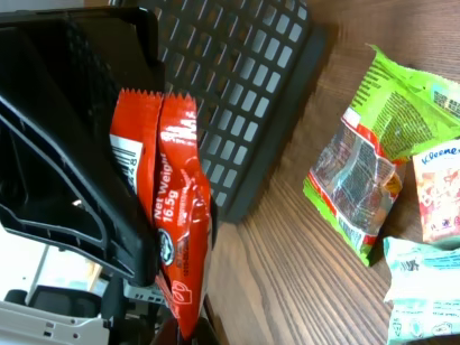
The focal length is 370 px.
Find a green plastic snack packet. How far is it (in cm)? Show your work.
Position in the image: (413, 110)
Endpoints: (345, 240), (429, 73)
Size in the image = sqrt((429 - 345)^2 + (240 - 73)^2) = 187 px
Physical size: about 15.3 cm
Distance = focal length * physical size / size in the image = 370 * 15.3 / 187 = 30.3 cm
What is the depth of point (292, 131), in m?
0.51
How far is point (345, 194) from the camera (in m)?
0.34
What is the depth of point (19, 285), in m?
2.72
